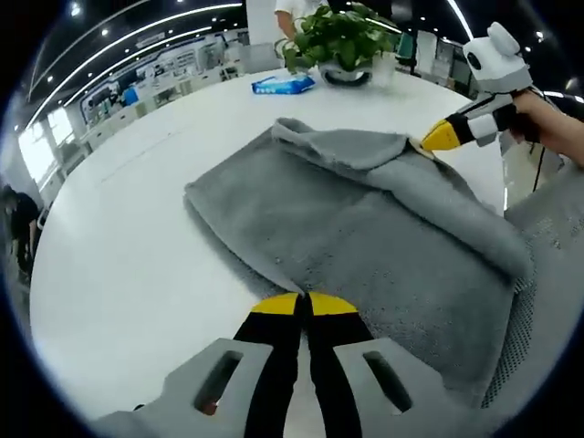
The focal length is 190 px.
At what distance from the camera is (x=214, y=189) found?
7.59 inches

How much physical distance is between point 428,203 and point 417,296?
0.08 m

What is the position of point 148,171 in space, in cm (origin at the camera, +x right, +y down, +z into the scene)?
(-26.5, -7.3, 25.8)

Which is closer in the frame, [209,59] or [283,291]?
[283,291]

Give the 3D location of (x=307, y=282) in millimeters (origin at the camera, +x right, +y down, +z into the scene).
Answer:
(5, 47, 126)

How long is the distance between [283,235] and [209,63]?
357.6 cm

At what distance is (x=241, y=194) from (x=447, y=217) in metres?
0.20

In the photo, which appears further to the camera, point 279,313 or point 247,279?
point 247,279

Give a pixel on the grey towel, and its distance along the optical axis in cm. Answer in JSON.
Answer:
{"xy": [365, 237], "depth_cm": 14.3}

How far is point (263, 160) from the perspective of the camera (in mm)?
217

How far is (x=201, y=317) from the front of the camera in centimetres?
11.6

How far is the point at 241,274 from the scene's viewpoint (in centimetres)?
14.1

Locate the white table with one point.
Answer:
[128, 265]

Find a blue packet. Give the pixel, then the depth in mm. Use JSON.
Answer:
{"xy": [283, 85], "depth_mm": 448}

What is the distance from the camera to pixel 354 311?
83mm

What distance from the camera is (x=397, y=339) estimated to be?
0.299 ft

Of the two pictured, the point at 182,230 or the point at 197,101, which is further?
the point at 197,101

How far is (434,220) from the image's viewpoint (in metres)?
0.14

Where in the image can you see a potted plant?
[338,41]

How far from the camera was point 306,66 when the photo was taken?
542 millimetres

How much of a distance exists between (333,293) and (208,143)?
301mm
